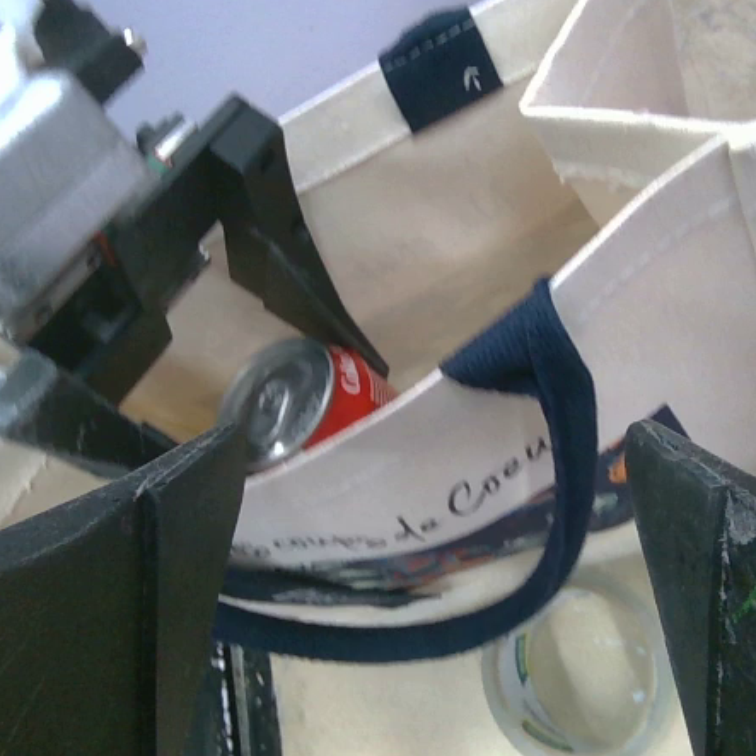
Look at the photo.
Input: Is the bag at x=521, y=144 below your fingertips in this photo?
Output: No.
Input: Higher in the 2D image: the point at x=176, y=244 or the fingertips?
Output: The point at x=176, y=244.
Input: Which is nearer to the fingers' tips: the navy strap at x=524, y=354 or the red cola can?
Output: The navy strap.
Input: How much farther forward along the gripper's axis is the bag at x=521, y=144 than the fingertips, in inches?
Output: 6.2 inches.
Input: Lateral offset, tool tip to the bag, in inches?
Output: Right by 1.4 inches.
